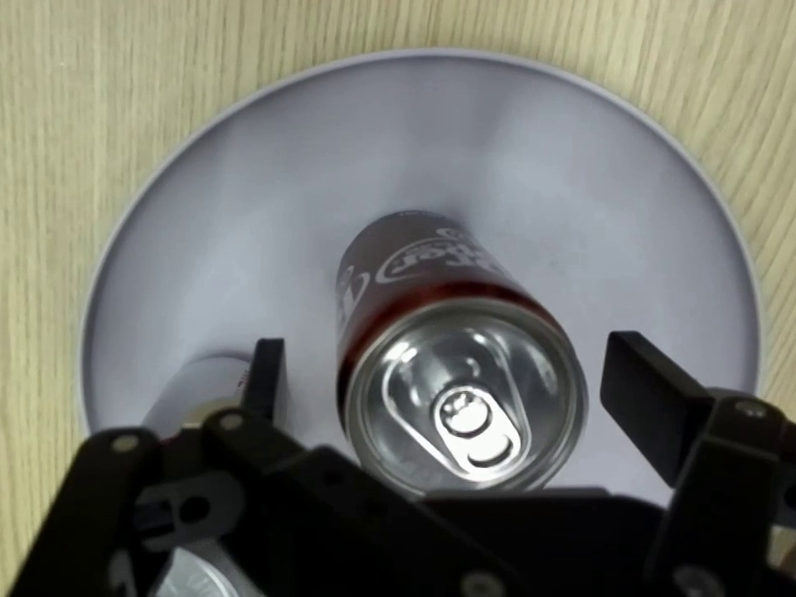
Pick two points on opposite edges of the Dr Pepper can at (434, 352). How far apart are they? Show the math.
Real size ≈ 5.4 cm
Edge pixels: (337, 353), (573, 351)
Size in pixels = √((573 − 337)² + (353 − 351)²) = 236 px
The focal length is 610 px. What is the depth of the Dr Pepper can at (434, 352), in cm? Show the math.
Depth = focal length × real size ÷ size in pixels = 610 × 5.4 ÷ 236 = 14.0 cm
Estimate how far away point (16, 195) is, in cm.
22.9
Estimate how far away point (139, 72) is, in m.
0.215
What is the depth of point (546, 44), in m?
0.211
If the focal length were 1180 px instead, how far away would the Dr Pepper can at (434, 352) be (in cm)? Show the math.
Depth = focal length × real size ÷ size in pixels = 1180 × 5.4 ÷ 236 = 27.0 cm
